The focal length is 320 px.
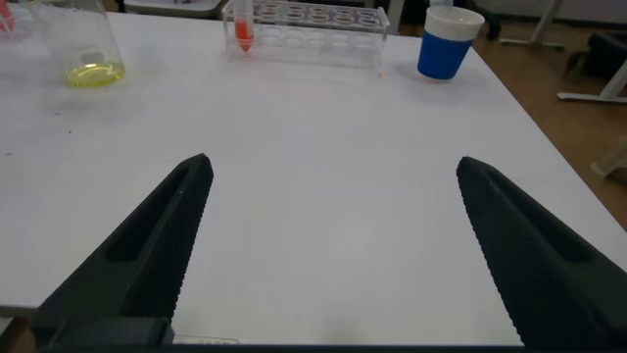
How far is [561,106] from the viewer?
195.4cm

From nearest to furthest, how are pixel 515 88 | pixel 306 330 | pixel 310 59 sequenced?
pixel 306 330, pixel 310 59, pixel 515 88

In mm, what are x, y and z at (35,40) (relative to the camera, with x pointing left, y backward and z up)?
(435, -497, 220)

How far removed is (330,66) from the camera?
499 mm

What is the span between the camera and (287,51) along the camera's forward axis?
0.516 metres

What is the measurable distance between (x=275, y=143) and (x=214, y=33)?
0.327 metres

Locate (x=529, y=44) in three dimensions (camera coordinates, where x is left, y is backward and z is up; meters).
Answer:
(-1.851, -2.665, 1.144)

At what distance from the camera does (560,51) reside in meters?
2.641

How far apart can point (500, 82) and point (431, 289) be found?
403 mm

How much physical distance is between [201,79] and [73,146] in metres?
0.183

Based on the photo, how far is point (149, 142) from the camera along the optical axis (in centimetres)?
34.2

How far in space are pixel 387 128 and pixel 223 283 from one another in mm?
262

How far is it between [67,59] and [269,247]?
13.79 inches

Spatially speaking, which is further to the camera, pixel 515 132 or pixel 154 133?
pixel 515 132

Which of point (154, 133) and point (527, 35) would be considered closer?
point (154, 133)

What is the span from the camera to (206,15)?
6.517 ft

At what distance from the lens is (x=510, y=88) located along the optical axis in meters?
2.074

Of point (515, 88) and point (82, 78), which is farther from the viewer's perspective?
point (515, 88)

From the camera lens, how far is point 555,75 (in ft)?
7.506

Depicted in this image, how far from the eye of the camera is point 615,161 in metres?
1.418

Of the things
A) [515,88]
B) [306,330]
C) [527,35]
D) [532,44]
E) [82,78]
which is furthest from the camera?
[527,35]

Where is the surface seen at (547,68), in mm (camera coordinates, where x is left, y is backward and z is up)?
(-1778, -2367, 840)

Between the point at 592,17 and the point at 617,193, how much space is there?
111.63 inches
